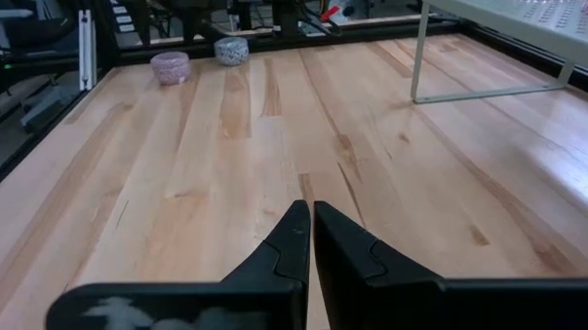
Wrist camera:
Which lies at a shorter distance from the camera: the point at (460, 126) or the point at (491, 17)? point at (491, 17)
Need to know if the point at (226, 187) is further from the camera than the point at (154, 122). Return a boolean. false
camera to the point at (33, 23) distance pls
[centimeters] 195.6
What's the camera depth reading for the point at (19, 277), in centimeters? 23.4
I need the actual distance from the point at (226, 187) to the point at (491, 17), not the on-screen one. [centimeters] 27.4
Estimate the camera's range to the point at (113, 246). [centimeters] 25.4
